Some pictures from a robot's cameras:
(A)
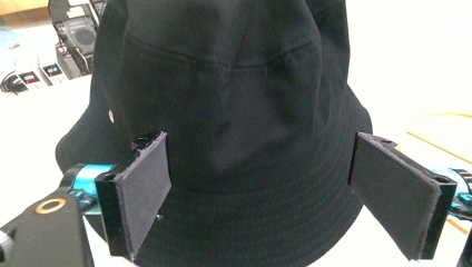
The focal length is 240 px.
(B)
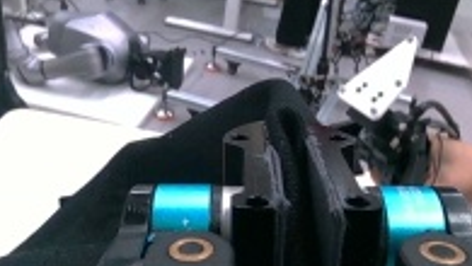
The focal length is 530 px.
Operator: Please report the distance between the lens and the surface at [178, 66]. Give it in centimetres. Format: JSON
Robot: {"answer_cm": 213.9}
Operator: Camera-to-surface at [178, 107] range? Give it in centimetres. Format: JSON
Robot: {"answer_cm": 216.9}
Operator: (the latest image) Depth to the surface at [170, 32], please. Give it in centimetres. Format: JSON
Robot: {"answer_cm": 295.9}
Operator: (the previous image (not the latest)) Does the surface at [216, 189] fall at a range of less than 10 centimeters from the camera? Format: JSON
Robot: {"answer": false}
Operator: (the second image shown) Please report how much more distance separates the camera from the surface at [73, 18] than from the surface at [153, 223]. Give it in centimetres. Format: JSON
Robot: {"answer_cm": 208.7}
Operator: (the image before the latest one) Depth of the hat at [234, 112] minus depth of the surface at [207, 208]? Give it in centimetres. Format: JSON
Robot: {"answer_cm": -2.3}
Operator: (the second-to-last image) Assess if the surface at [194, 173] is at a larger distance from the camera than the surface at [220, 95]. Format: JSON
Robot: {"answer": true}
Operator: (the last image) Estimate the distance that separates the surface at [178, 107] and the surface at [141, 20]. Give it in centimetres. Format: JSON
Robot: {"answer_cm": 109.4}
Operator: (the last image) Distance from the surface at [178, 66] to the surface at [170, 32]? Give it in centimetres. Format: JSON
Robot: {"answer_cm": 88.1}
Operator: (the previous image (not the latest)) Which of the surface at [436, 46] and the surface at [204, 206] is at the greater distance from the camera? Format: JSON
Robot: {"answer": "surface at [436, 46]"}
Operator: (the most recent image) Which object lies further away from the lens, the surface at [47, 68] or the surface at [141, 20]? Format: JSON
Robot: {"answer": "surface at [141, 20]"}
